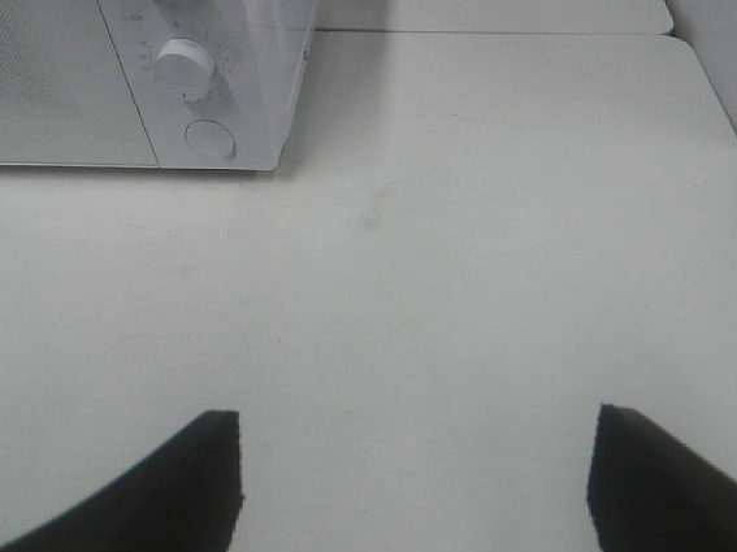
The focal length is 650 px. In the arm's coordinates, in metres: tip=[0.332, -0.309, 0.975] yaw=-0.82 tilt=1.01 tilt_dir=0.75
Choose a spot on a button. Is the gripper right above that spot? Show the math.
Button: at (211, 138)
Where the gripper would land: below the image
Gap right in the image ≈ -0.148 m
Gap up in the image ≈ 0.339 m
Image right, in the arm's axes = (cos(yaw), sin(yaw)) = (cos(-0.82), sin(-0.82)) = (0.682, -0.731)
Image up, in the arm's axes = (-sin(yaw), cos(yaw)) = (0.731, 0.682)
Move = gap right × image right + gap up × image up = -0.148 × (0.682, -0.731) + 0.339 × (0.731, 0.682) = (0.147, 0.339) m
New position = tip + move = (0.332, -0.309) + (0.147, 0.339) = (0.479, 0.030) m
Distance to move = √(0.147² + 0.339²) = 0.369 m
Lined up (within 0.02 m)? 0.369 ≥ 0.02, so no
